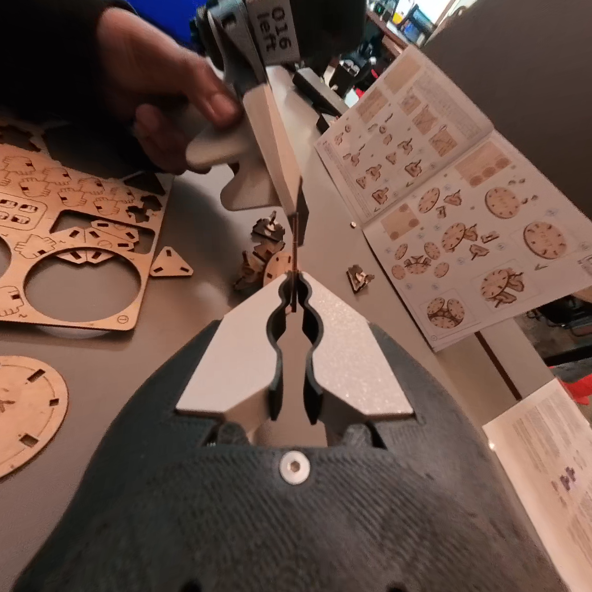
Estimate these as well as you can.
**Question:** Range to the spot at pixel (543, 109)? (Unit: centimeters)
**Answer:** 26.5 centimeters

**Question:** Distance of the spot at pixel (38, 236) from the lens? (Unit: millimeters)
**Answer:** 149 millimeters

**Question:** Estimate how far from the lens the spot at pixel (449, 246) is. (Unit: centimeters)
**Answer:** 28.3 centimeters

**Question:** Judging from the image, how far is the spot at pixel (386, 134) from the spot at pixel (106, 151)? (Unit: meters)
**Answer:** 0.325 meters

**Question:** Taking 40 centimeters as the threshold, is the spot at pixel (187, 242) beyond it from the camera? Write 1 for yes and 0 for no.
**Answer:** 0

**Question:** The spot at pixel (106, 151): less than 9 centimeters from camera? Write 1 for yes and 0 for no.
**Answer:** 0

